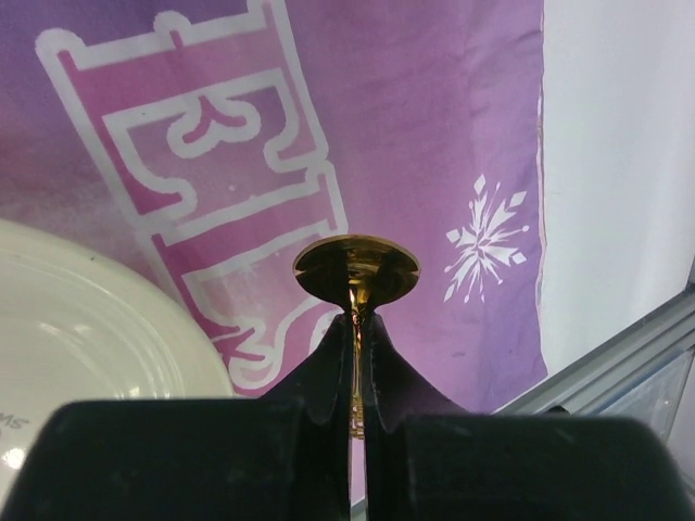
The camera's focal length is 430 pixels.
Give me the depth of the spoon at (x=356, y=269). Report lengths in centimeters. 12.7 centimeters
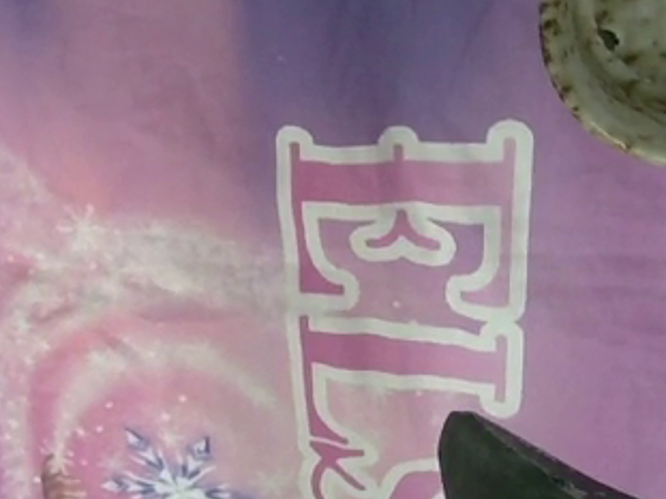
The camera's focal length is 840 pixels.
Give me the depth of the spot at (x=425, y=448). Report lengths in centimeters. 29.4 centimeters
